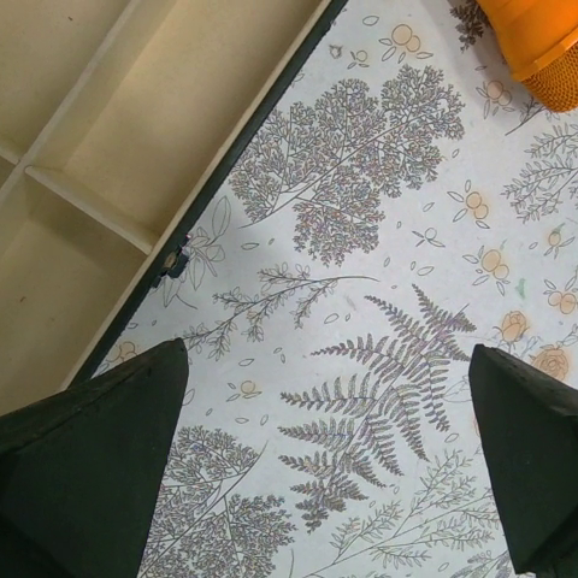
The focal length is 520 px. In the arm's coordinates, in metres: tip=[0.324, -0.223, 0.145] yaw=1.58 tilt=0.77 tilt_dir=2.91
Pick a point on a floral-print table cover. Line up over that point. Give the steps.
Floral-print table cover: at (400, 217)
Where the gripper would land: (273, 297)
Offset right in the image ≈ 0.069 m
Offset up in the image ≈ 0.043 m
Image right, in the arm's axes = (cos(yaw), sin(yaw)) = (cos(1.58), sin(1.58)) = (-0.009, 1.000)
Image up, in the arm's axes = (-sin(yaw), cos(yaw)) = (-1.000, -0.009)
Move = offset right × image right + offset up × image up = 0.069 × (-0.009, 1.000) + 0.043 × (-1.000, -0.009) = (-0.044, 0.069) m
New position = tip + move = (0.324, -0.223) + (-0.044, 0.069) = (0.280, -0.154) m
Distance to move = √((-0.044)² + 0.069²) = 0.082 m
Lined up to begin with (within 0.02 m)? 0.082 ≥ 0.02, so no
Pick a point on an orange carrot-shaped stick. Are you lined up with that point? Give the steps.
Orange carrot-shaped stick: at (556, 42)
Where the gripper would land: (273, 297)
Offset right in the image ≈ 0.127 m
Offset up in the image ≈ 0.125 m
Image right, in the arm's axes = (cos(yaw), sin(yaw)) = (cos(1.58), sin(1.58)) = (-0.009, 1.000)
Image up, in the arm's axes = (-sin(yaw), cos(yaw)) = (-1.000, -0.009)
Move = offset right × image right + offset up × image up = 0.127 × (-0.009, 1.000) + 0.125 × (-1.000, -0.009) = (-0.126, 0.126) m
New position = tip + move = (0.324, -0.223) + (-0.126, 0.126) = (0.198, -0.097) m
Distance to move = √((-0.126)² + 0.126²) = 0.178 m
Lined up (within 0.02 m)? 0.178 ≥ 0.02, so no
